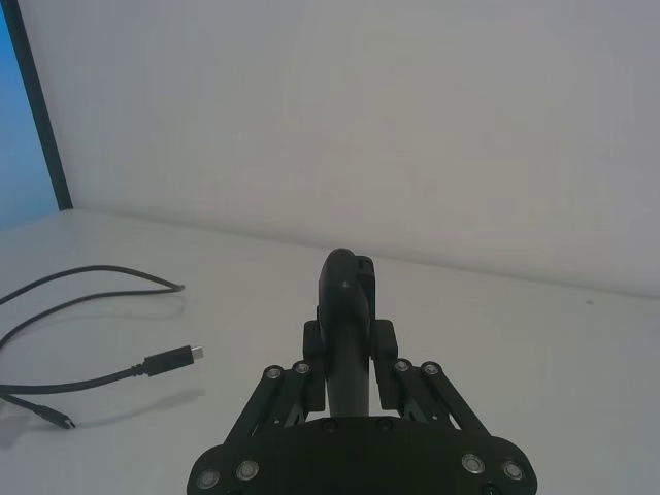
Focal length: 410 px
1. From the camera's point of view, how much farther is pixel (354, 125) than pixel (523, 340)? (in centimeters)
12.3 cm
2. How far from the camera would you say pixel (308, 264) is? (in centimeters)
56.4 cm
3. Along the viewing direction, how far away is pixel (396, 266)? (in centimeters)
56.0 cm
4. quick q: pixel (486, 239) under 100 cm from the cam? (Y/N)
Y
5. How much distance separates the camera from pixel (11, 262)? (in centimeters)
55.8 cm
